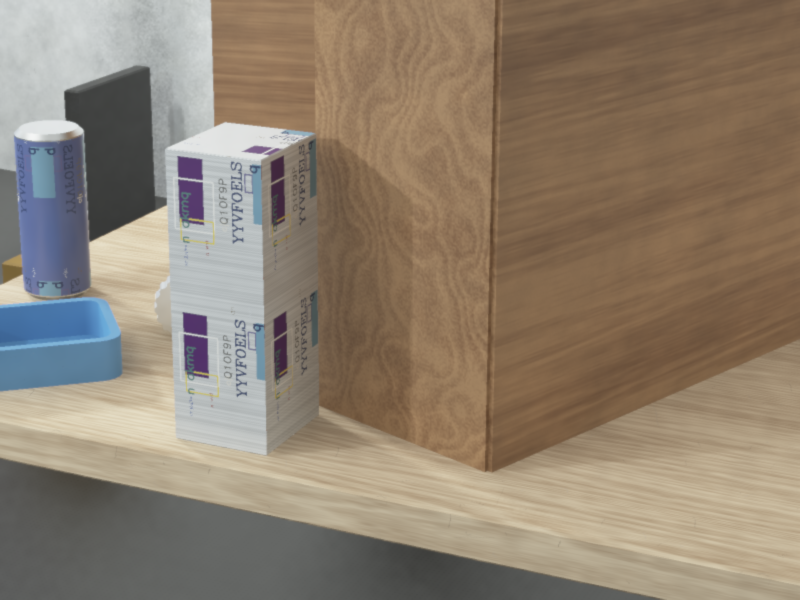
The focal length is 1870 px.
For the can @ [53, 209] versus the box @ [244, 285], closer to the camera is the box.
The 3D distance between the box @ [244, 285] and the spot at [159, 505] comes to 1933 mm.
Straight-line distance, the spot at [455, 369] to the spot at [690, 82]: 247 mm.
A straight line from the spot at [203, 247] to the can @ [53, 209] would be 318 mm long.
